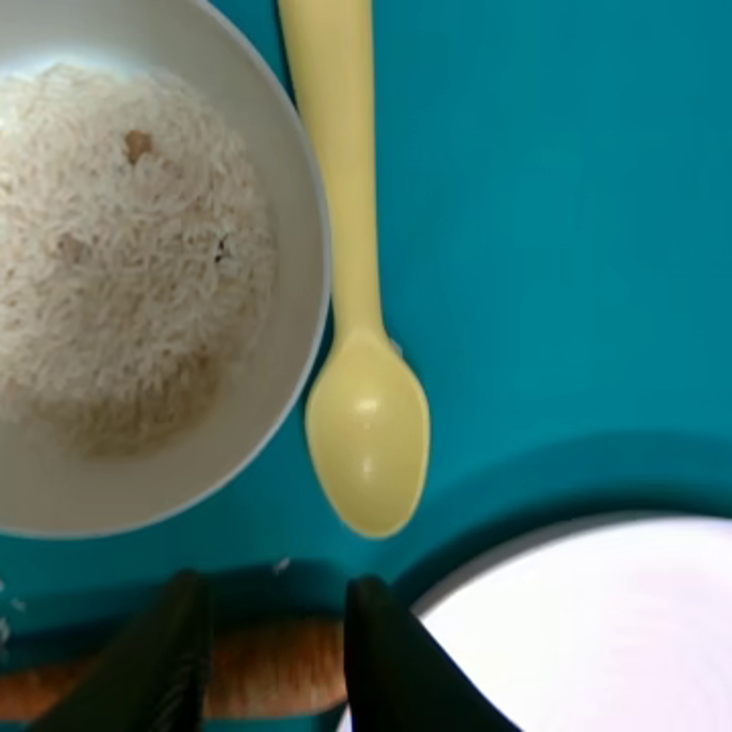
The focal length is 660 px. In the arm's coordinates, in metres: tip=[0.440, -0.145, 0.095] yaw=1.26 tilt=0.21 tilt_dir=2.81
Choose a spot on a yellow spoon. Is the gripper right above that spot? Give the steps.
Yellow spoon: at (367, 409)
Where the gripper would land: (275, 405)
Gap right in the picture ≈ 0.024 m
Gap up in the picture ≈ 0.004 m
Picture right, in the arm's axes = (cos(yaw), sin(yaw)) = (cos(1.26), sin(1.26)) = (0.306, 0.952)
Picture up, in the arm's axes = (-sin(yaw), cos(yaw)) = (-0.952, 0.306)
Move = gap right * picture right + gap up * picture up = 0.024 * (0.306, 0.952) + 0.004 * (-0.952, 0.306) = (0.004, 0.024) m
Goal = tip + move = (0.440, -0.145) + (0.004, 0.024) = (0.444, -0.121) m
Length of the move = sqrt(0.004^2 + 0.024^2) = 0.024 m
Lined up (within 0.02 m)? 0.024 >= 0.02, so no
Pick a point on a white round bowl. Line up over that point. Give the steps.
White round bowl: at (659, 623)
Where the gripper would land: (275, 405)
Gap right in the picture ≈ 0.120 m
Gap up in the picture ≈ -0.069 m
Picture right, in the arm's axes = (cos(yaw), sin(yaw)) = (cos(1.26), sin(1.26)) = (0.306, 0.952)
Picture up, in the arm's axes = (-sin(yaw), cos(yaw)) = (-0.952, 0.306)
Move = gap right * picture right + gap up * picture up = 0.120 * (0.306, 0.952) + (-0.069) * (-0.952, 0.306) = (0.102, 0.093) m
Goal = tip + move = (0.440, -0.145) + (0.102, 0.093) = (0.542, -0.052) m
Length of the move = sqrt(0.102^2 + 0.093^2) = 0.138 m
Lined up to begin with (within 0.02 m)? 0.138 >= 0.02, so no
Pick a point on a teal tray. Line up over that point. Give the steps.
Teal tray: at (655, 153)
Where the gripper would land: (275, 405)
Gap right in the picture ≈ 0.097 m
Gap up in the picture ≈ 0.070 m
Picture right, in the arm's axes = (cos(yaw), sin(yaw)) = (cos(1.26), sin(1.26)) = (0.306, 0.952)
Picture up, in the arm's axes = (-sin(yaw), cos(yaw)) = (-0.952, 0.306)
Move = gap right * picture right + gap up * picture up = 0.097 * (0.306, 0.952) + 0.070 * (-0.952, 0.306) = (-0.037, 0.114) m
Goal = tip + move = (0.440, -0.145) + (-0.037, 0.114) = (0.403, -0.031) m
Length of the move = sqrt((-0.037)^2 + 0.114^2) = 0.120 m
Lined up to begin with (within 0.02 m)? 0.120 >= 0.02, so no
